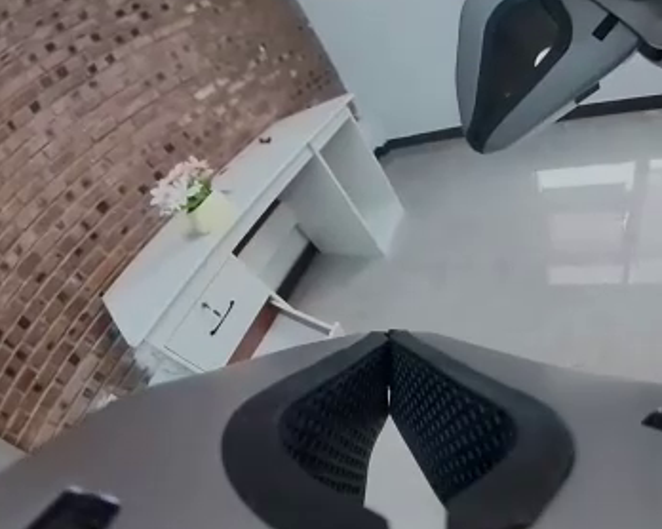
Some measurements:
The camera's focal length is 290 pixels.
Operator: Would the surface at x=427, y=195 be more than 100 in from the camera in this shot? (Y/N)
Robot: N
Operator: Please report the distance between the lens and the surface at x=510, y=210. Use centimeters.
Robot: Approx. 118.2 cm
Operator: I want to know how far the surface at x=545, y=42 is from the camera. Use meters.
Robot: Approx. 0.113 m
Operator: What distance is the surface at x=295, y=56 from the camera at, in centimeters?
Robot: Approx. 158.4 cm
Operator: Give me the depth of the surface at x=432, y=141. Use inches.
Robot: Approx. 75.7 in
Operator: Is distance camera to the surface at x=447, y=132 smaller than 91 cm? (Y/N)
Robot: N
